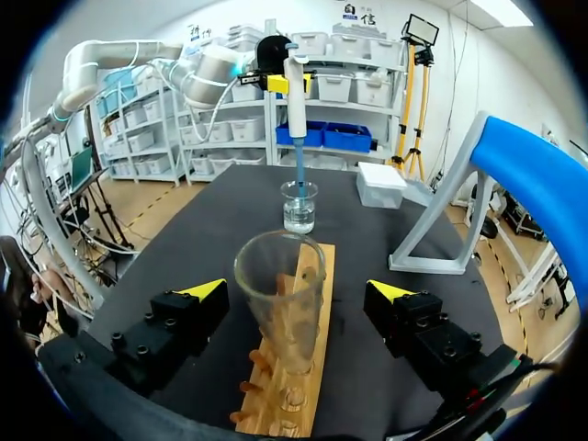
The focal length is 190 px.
Between the surface at 308,185 and the surface at 326,307, the one that lies farther from the camera is the surface at 308,185.
Looking at the surface at 348,280 and the surface at 224,142, the camera sits closer to the surface at 348,280.
In this image, the depth of the surface at 285,106 is roughly 74.5 inches.
A string stretched from the surface at 269,135 to the surface at 285,106 would measure 19.6 inches.
A string stretched from the surface at 308,185 to the surface at 348,280 would measure 7.1 inches.
Between the surface at 364,196 and the surface at 269,135, the one that lies farther from the camera is the surface at 269,135.
